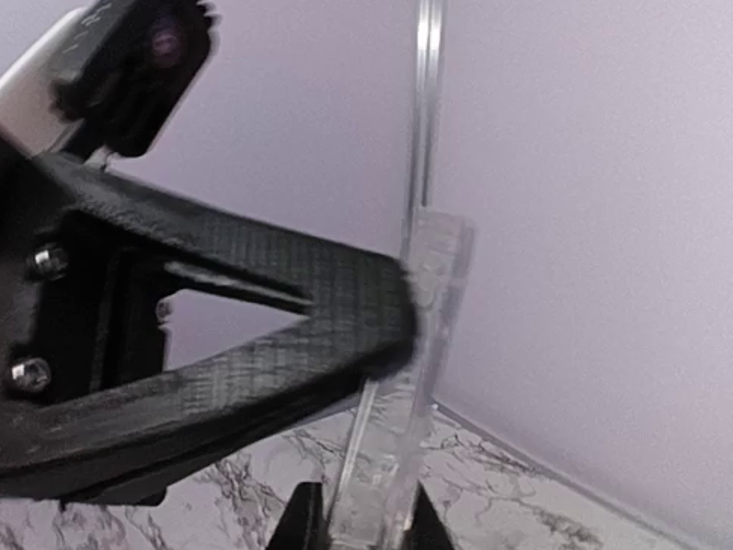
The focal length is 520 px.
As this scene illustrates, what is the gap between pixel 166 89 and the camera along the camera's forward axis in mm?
135

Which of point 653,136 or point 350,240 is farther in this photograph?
point 350,240

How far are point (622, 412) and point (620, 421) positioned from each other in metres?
0.013

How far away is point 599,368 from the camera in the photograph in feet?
2.048

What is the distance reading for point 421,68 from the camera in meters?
0.791

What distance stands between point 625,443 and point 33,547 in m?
0.721

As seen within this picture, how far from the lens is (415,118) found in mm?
817

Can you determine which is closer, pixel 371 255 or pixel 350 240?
pixel 371 255

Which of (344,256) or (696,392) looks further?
(696,392)

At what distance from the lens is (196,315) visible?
25.87 inches

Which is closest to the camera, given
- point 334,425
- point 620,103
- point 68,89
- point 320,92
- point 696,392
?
point 68,89

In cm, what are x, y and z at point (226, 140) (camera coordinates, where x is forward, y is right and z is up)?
(62.7, -17.7, 16.9)

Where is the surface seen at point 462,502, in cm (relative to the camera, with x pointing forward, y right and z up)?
(61.1, 12.2, -28.9)

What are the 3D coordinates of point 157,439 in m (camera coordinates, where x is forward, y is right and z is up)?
(0.071, -0.031, -0.025)

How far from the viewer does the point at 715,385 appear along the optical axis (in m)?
0.499

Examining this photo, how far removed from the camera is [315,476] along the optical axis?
645mm

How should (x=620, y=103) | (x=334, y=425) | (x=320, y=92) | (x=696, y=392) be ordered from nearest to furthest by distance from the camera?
(x=696, y=392), (x=620, y=103), (x=320, y=92), (x=334, y=425)

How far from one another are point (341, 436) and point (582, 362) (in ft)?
1.165

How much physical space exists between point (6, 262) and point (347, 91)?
700 millimetres

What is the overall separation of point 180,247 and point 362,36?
0.721 meters

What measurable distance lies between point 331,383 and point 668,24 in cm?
62.0

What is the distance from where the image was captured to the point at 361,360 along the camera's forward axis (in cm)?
7.6

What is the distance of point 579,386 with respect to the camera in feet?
2.136
